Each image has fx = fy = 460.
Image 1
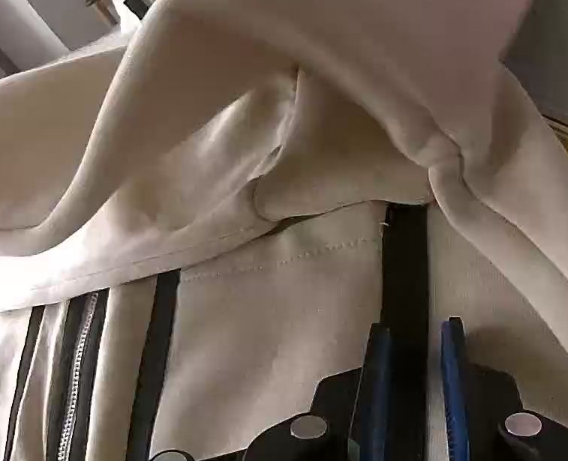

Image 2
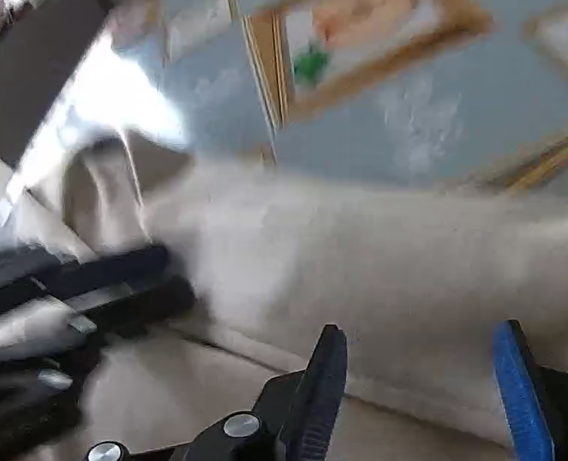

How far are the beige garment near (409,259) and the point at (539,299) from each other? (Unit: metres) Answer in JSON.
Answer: {"answer_m": 0.039}
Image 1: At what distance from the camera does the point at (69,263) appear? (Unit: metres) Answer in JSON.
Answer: {"answer_m": 0.238}
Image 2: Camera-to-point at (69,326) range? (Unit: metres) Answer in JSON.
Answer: {"answer_m": 0.156}
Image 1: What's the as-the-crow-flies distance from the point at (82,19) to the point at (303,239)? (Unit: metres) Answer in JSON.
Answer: {"answer_m": 1.780}
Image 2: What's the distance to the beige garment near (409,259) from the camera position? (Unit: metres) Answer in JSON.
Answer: {"answer_m": 0.129}
